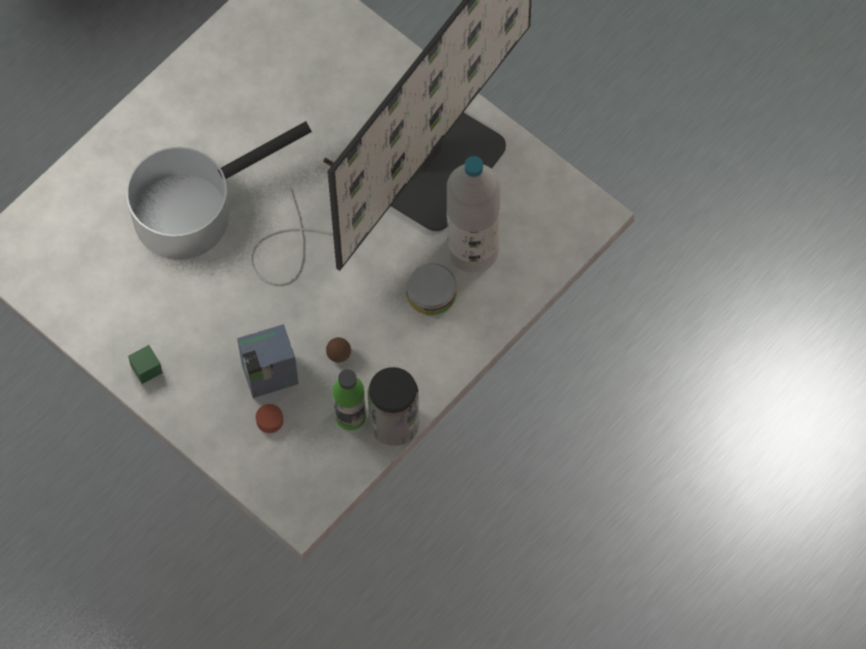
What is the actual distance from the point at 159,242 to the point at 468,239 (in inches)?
20.78

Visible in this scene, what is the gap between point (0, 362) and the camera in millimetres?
6019

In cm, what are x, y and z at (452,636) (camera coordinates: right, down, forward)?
(3.7, 60.5, 576.7)

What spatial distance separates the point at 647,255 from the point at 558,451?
18.62 inches

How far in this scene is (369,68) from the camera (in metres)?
5.233

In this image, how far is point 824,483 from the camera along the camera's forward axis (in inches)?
231.97

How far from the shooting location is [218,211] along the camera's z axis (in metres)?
5.012

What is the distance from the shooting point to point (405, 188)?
201.69 inches

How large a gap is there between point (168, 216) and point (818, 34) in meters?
1.806

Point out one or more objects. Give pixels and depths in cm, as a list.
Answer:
- bottle (473, 215): 487.1 cm
- block (145, 364): 495.5 cm

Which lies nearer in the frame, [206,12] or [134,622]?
[134,622]

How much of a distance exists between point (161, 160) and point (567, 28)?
149.6cm

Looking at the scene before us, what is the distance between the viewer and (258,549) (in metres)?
5.845

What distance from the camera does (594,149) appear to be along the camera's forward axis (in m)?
6.209

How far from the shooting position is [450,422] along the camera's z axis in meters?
5.955

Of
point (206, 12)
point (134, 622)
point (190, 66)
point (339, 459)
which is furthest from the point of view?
point (206, 12)

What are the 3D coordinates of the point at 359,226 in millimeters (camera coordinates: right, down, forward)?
(-121, -164, 4945)

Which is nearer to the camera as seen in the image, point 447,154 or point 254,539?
point 447,154
